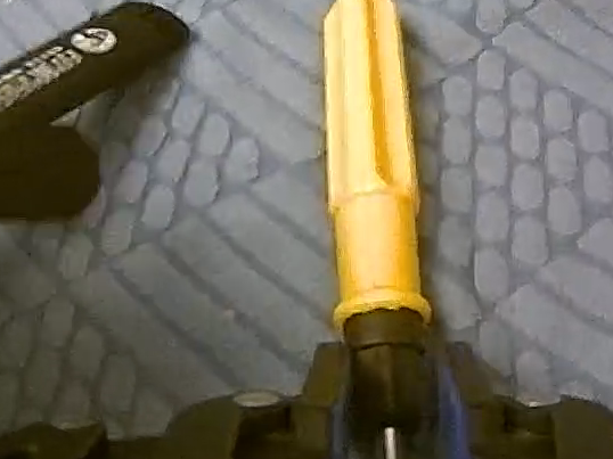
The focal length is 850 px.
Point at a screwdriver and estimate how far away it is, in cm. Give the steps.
Pixel: (382, 317)
Opposite edges: (338, 292), (421, 288)
Size in pixels = sqrt((421 - 338)**2 + (292 - 288)**2) = 83 px
Actual size ~ 1.5 cm
Distance from the camera = focal length * actual size / size in pixels = 850 * 1.5 / 83 = 15.4 cm
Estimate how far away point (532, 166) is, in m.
0.199
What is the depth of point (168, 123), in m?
0.212
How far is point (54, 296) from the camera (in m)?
0.185
